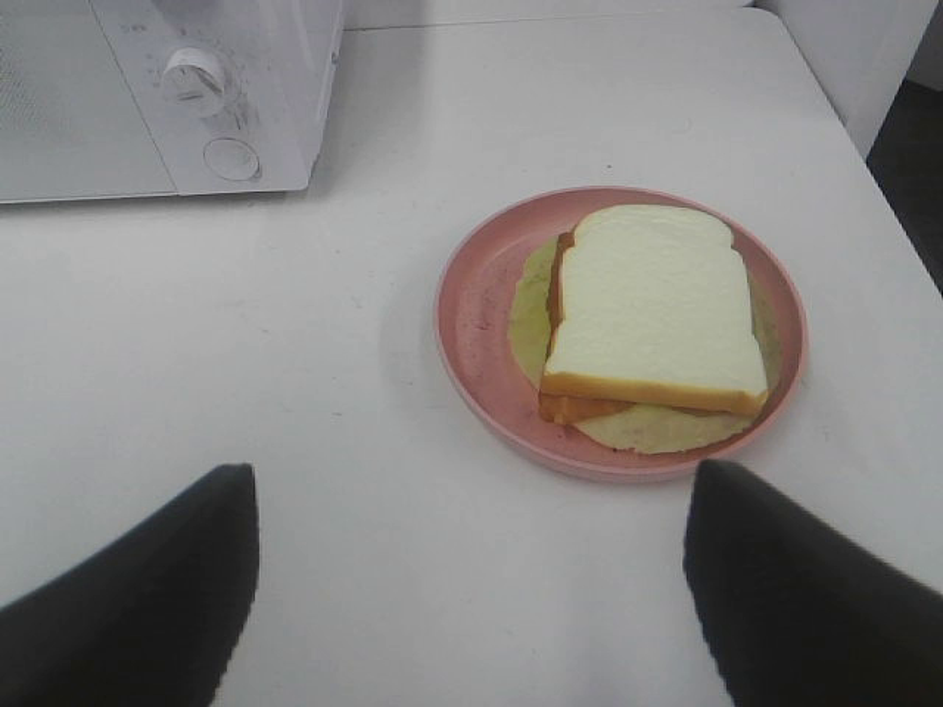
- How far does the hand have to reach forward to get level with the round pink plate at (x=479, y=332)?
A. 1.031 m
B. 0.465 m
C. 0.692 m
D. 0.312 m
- D
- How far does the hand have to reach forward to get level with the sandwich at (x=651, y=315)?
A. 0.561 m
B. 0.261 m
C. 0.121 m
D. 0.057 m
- B
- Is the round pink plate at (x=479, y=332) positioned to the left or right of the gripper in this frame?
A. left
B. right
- B
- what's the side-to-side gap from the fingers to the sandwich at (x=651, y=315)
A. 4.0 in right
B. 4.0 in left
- A
